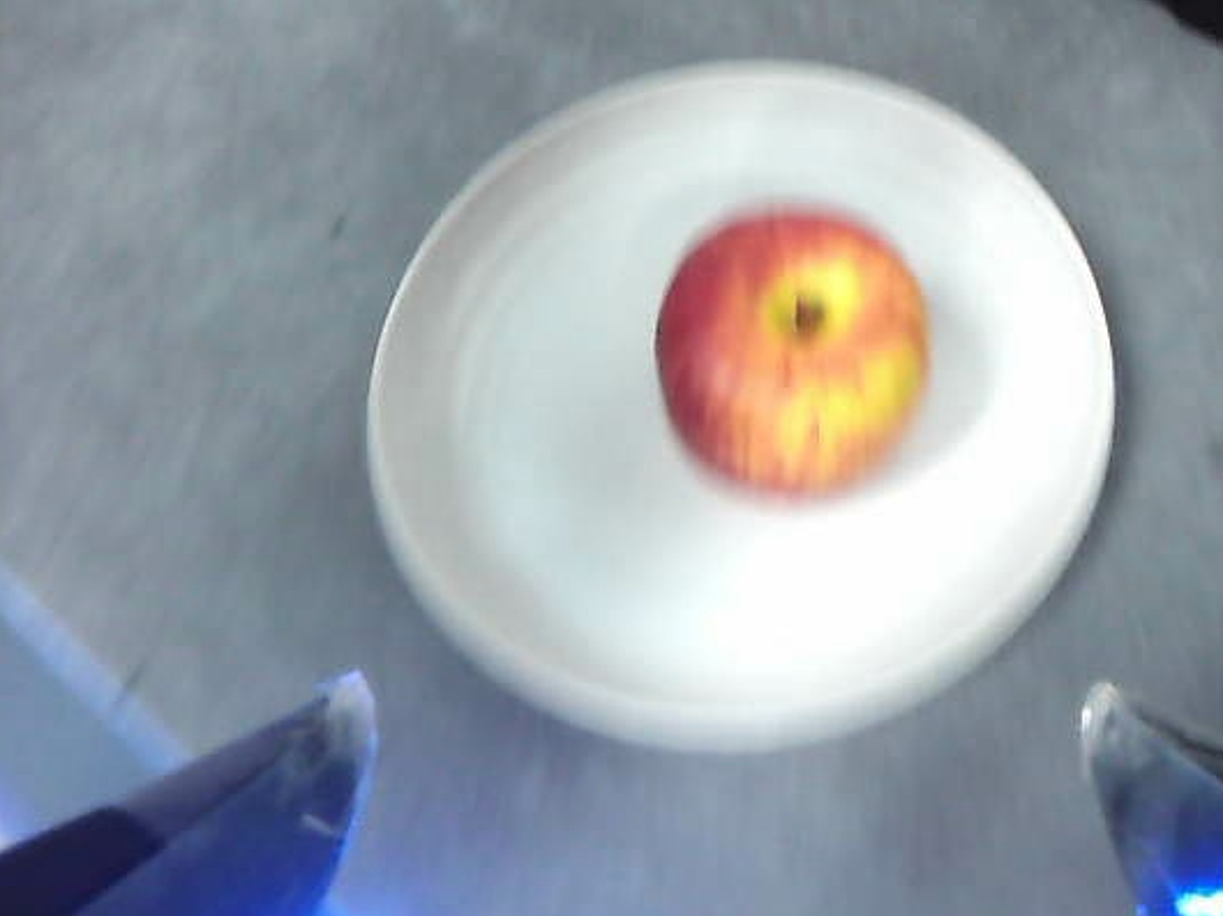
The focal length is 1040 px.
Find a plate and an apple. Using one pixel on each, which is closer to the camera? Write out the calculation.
Plate: at (668, 607), depth ≈ 29.0 cm
Apple: at (792, 326), depth ≈ 23.8 cm
Depths: 23.8 < 29.0
Closer: apple
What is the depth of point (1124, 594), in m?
0.282
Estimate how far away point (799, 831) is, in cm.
27.3
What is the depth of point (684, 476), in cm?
30.2
